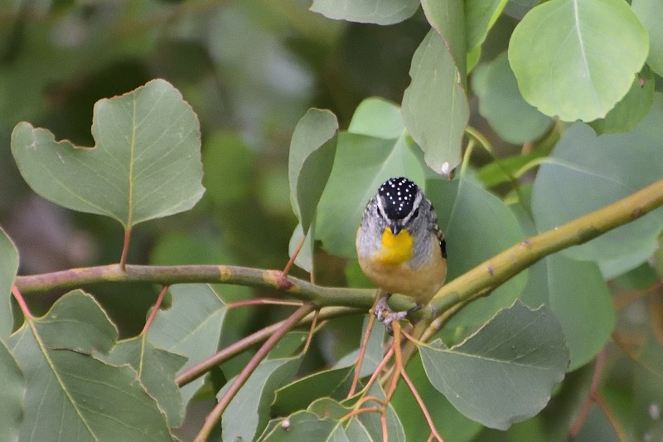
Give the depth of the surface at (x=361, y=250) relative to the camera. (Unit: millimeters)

647

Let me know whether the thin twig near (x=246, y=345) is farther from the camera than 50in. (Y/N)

N

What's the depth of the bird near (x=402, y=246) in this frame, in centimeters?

67.1

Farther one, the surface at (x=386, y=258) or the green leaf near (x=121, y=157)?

surface at (x=386, y=258)

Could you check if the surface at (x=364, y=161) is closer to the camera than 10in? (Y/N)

N

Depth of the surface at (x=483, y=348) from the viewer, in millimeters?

541

